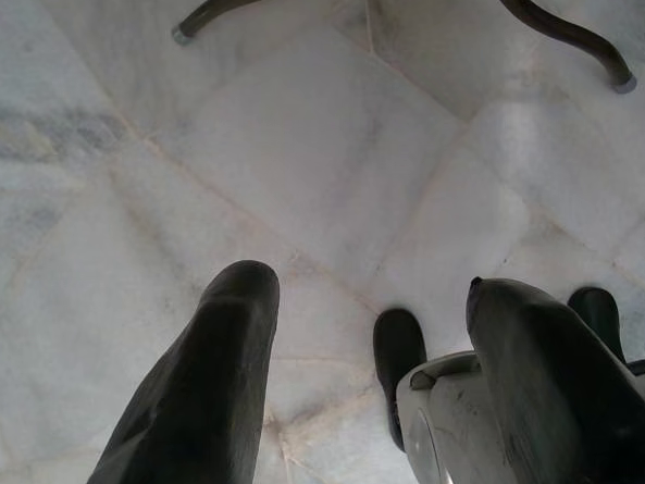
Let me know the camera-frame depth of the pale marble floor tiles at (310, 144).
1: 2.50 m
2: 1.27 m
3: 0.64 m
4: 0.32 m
3: 0.64 m
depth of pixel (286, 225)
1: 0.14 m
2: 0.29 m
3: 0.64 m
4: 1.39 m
3: 0.64 m
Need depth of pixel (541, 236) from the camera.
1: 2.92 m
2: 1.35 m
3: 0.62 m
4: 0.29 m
3: 0.62 m
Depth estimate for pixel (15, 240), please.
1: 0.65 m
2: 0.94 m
1: 0.65 m
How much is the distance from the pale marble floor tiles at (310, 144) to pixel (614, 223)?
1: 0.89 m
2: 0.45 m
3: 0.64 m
2: 0.45 m
